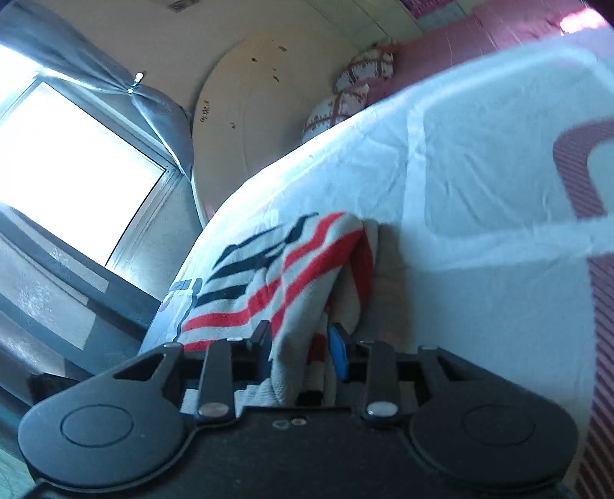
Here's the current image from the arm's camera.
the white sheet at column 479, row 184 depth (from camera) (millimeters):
189
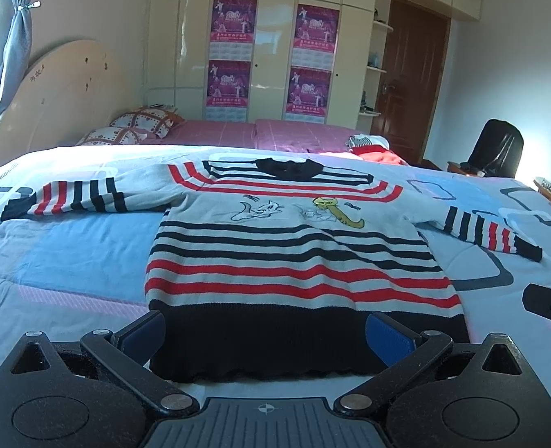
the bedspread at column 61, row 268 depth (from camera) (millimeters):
341
